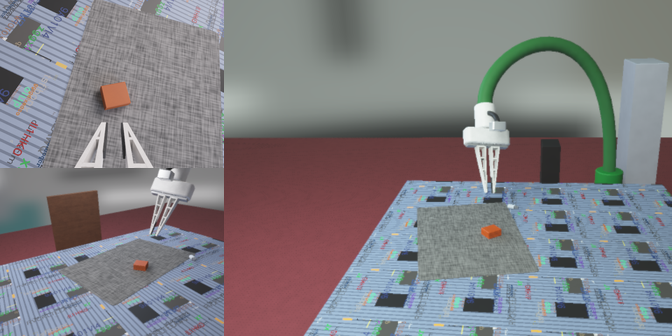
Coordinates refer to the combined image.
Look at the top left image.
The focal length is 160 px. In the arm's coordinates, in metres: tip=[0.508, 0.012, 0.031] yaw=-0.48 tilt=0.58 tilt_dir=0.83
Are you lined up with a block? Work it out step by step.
Block: at (114, 95)
Where the gripper would land: (103, 130)
Gap right in the picture ≈ 0.013 m
Gap up in the picture ≈ 0.050 m
Picture right, in the arm's axes = (cos(yaw), sin(yaw)) = (cos(-0.48), sin(-0.48)) = (0.887, -0.462)
Picture up, in the arm's axes = (-sin(yaw), cos(yaw)) = (0.462, 0.887)
Move = gap right × picture right + gap up × picture up = 0.013 × (0.887, -0.462) + 0.050 × (0.462, 0.887) = (0.035, 0.038) m
Goal = tip + move = (0.508, 0.012) + (0.035, 0.038) = (0.543, 0.050) m
Length of the move = √(0.035² + 0.038²) = 0.052 m
Lined up (within 0.02 m)? 0.052 ≥ 0.02, so no
